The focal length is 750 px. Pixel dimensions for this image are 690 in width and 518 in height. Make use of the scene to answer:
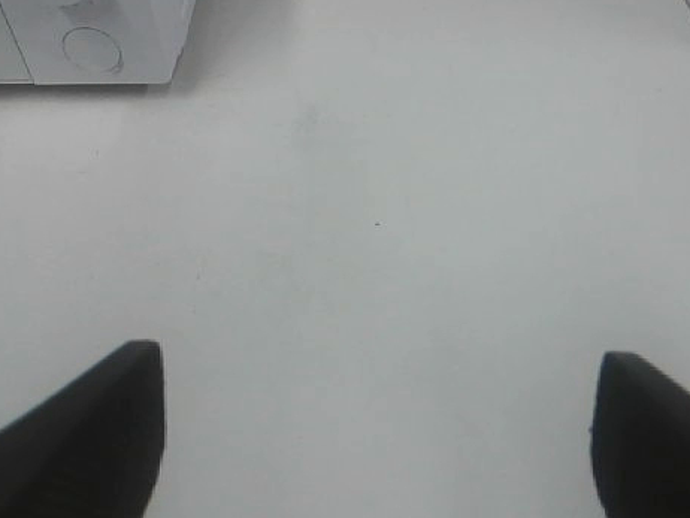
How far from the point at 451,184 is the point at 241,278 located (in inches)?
5.67

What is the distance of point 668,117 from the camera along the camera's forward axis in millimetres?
499

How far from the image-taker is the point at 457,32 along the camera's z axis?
22.12 inches

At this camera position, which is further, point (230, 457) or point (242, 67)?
point (242, 67)

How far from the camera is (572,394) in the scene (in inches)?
14.84

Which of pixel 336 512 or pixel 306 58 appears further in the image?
pixel 306 58

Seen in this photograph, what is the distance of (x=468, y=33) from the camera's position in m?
0.560

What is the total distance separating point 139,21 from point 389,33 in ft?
0.621

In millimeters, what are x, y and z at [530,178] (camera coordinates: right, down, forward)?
(119, -51, 468)

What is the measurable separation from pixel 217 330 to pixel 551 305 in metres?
0.182

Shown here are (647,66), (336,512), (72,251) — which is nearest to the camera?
(336,512)

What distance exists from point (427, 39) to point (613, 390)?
481 mm

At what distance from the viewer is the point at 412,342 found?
39.9 centimetres

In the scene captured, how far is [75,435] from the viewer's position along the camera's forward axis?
89 millimetres

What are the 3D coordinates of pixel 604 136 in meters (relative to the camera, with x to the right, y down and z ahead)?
(0.174, -0.082, 0.490)

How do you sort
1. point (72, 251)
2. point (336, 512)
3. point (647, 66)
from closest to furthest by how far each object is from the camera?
point (336, 512) < point (72, 251) < point (647, 66)

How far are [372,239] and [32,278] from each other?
0.629 feet

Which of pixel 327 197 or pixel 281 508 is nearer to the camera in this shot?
pixel 281 508

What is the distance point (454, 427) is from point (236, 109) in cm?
26.7

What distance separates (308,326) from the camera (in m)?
0.407

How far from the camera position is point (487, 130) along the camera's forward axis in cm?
49.6

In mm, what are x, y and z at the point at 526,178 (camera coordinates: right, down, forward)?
(116, -51, 468)

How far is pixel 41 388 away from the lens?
0.392m
